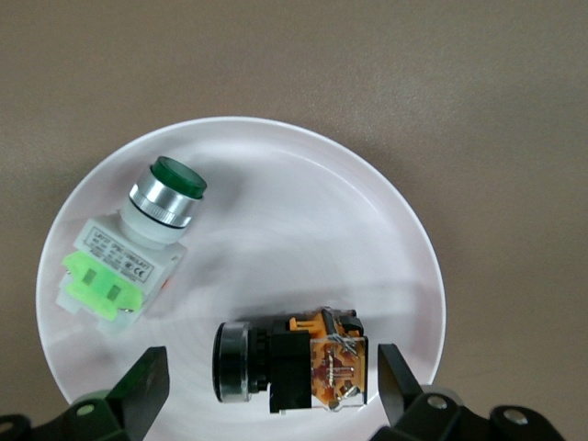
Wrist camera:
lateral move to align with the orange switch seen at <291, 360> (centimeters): 0.9 right
